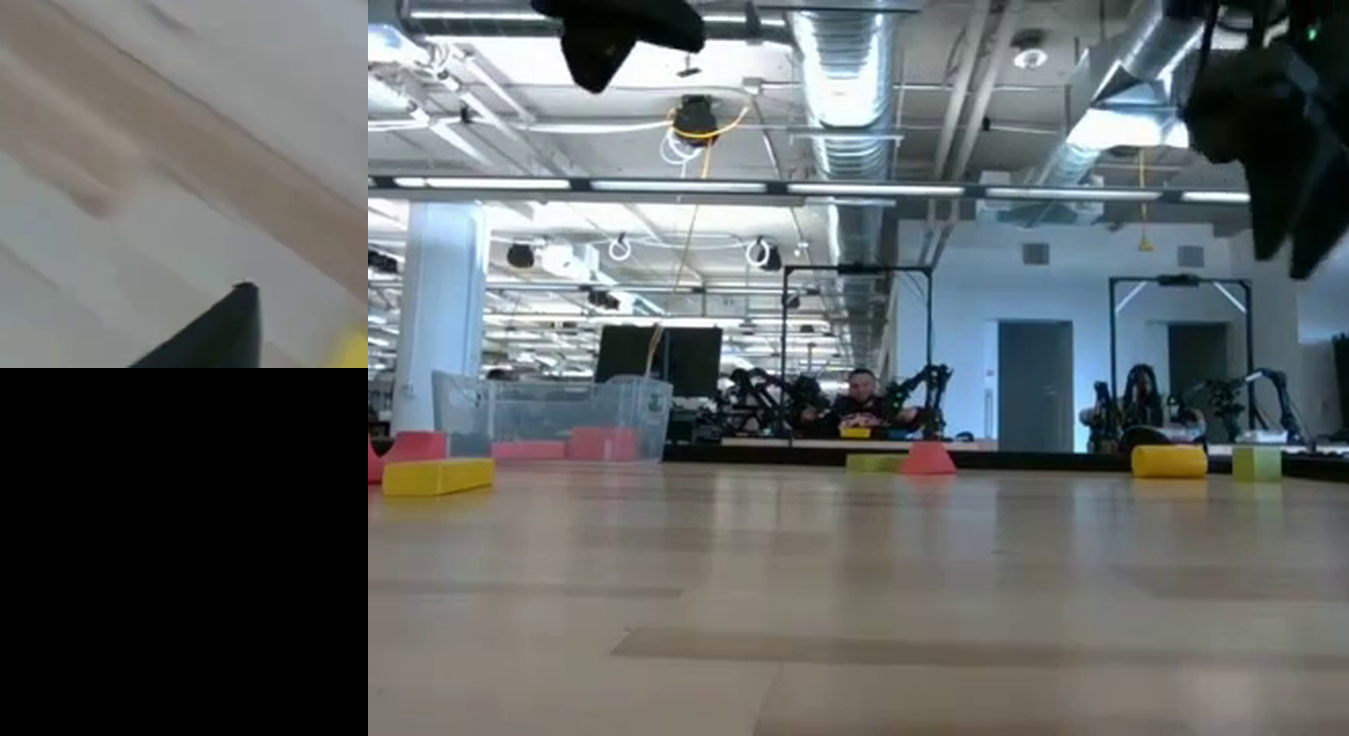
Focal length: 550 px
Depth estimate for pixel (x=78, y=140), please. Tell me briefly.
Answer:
It's 29.5 centimeters away.
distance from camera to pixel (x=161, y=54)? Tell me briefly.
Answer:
It's 27.5 centimeters away.
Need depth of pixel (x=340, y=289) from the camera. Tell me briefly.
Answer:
24.7 centimeters from the camera.
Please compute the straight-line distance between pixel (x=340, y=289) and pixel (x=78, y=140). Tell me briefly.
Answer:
They're about 15.1 centimeters apart.
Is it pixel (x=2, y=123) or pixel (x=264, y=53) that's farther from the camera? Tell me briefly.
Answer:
It's pixel (x=2, y=123).
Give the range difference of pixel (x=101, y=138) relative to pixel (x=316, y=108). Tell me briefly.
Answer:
4.2 centimeters farther.
